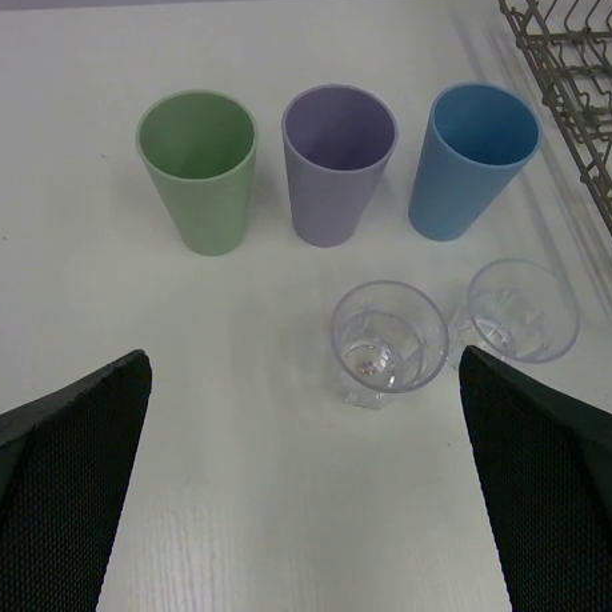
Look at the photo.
<question>To widen the gap between the blue cup seen at (483, 132) and the lavender tumbler, which way in the picture should the blue cup seen at (483, 132) be slid, left or right?</question>
<answer>right</answer>
<question>Nudge the blue cup seen at (483, 132) a little rightward in the picture: are the lavender tumbler and the blue cup seen at (483, 132) then further apart or closer together?</question>
<answer>further apart</answer>
